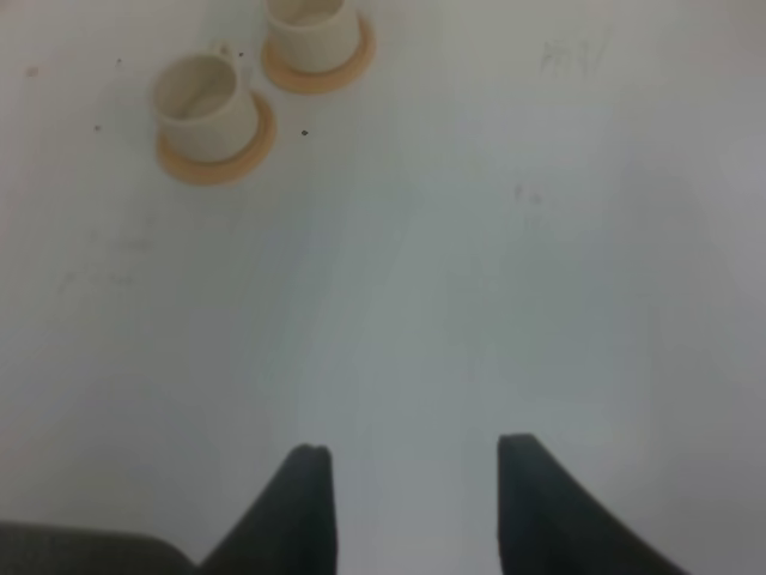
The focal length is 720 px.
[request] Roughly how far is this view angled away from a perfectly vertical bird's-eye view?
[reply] Approx. 31°.
